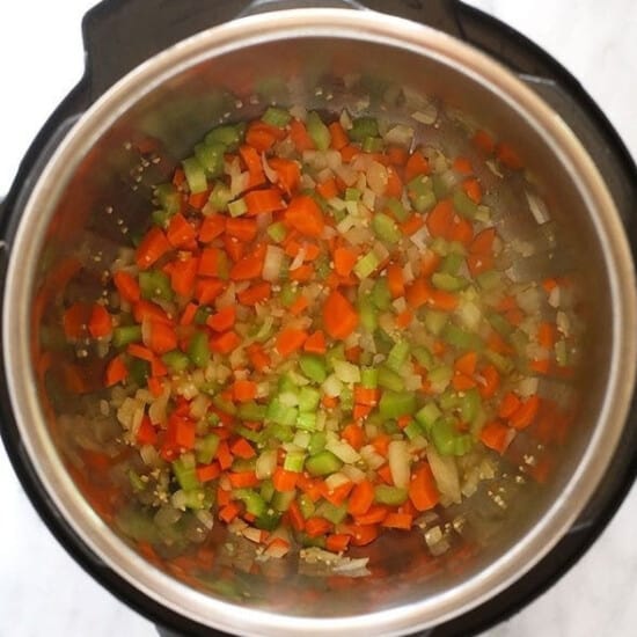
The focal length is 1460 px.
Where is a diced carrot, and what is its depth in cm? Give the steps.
Location: (338, 316)
Edge pixels: (334, 290), (343, 337)
Apparent size = sqrt((343 - 334)^2 + (337 - 290)^2) = 48 px
Physical size: about 2.1 cm
Depth = focal length * physical size / apparent size = 1460 * 2.1 / 48 = 63.9 cm
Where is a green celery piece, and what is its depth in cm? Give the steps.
Location: (199, 349)
Edge pixels: (198, 331), (199, 366)
Apparent size = sqrt((199 - 198)^2 + (366 - 331)^2) = 35 px
Physical size: about 1.5 cm
Depth = focal length * physical size / apparent size = 1460 * 1.5 / 35 = 62.6 cm
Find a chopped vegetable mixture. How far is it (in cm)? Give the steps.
Location: (317, 336)
Edge pixels: (130, 461), (519, 166)
Apparent size = sqrt((519 - 130)^2 + (461 - 166)^2) = 488 px
Physical size: about 21.1 cm
Depth = focal length * physical size / apparent size = 1460 * 21.1 / 488 = 63.1 cm
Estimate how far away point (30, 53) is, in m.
0.635
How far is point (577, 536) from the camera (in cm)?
56.9
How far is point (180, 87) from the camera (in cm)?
56.4
